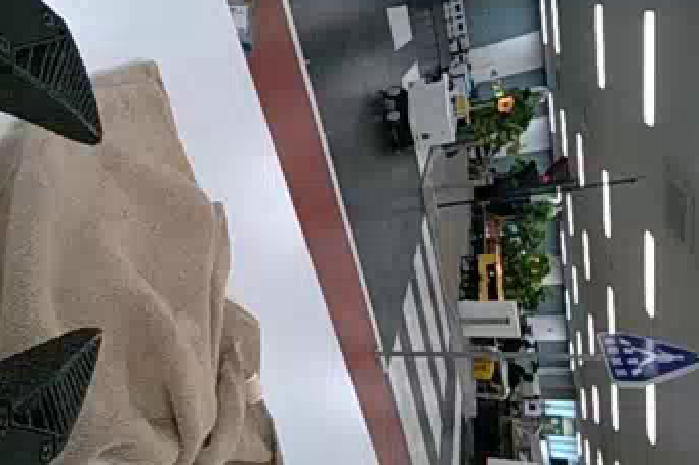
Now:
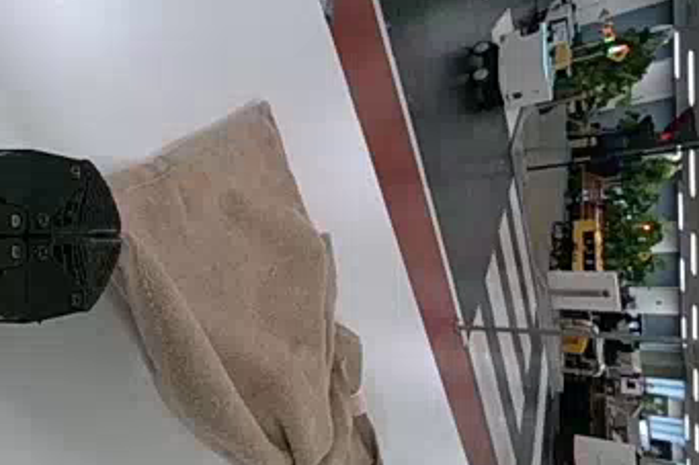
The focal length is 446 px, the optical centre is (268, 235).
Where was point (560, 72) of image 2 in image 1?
[461, 121]
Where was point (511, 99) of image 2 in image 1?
[420, 139]
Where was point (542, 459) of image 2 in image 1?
out of view
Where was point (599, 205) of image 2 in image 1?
[498, 242]
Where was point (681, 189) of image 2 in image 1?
[562, 228]
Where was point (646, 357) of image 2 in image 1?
[543, 381]
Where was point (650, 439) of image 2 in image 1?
[551, 457]
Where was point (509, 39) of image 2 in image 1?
[416, 86]
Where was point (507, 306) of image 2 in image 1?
[423, 334]
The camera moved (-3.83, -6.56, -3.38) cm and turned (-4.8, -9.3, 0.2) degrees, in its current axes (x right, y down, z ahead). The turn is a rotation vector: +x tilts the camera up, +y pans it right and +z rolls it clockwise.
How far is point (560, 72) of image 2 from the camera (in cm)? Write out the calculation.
Same point in image 1: (461, 121)
Lens distortion: small
Corrected for the turn = (461, 121) rotated by (4.8, 9.3, -0.2) degrees = (561, 67)
Disparity in y = 67 − 72 = -5 px, too small to triangulate
Depth ≈ 751.0 cm
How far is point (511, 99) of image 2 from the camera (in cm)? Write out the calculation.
Same point in image 1: (420, 139)
Lens distortion: small
Corrected for the turn = (420, 139) rotated by (4.8, 9.3, -0.2) degrees = (511, 90)
Disparity in y = 90 − 99 = -9 px, too small to triangulate
Depth ≈ 445.2 cm
